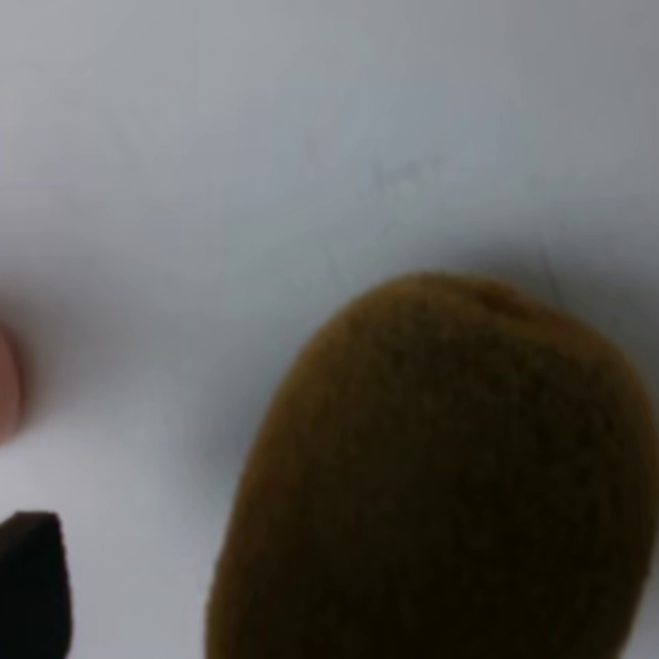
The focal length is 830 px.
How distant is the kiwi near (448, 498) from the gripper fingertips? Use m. around 0.017 metres
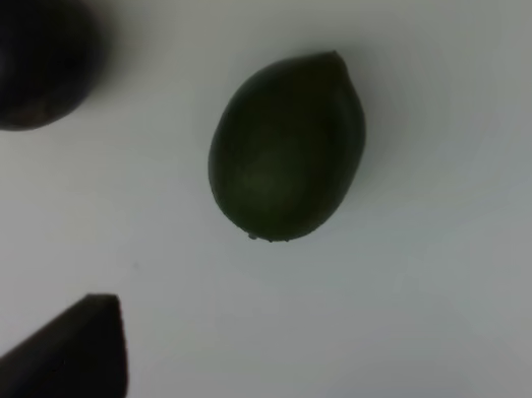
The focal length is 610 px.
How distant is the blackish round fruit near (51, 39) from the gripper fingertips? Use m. around 0.169 metres
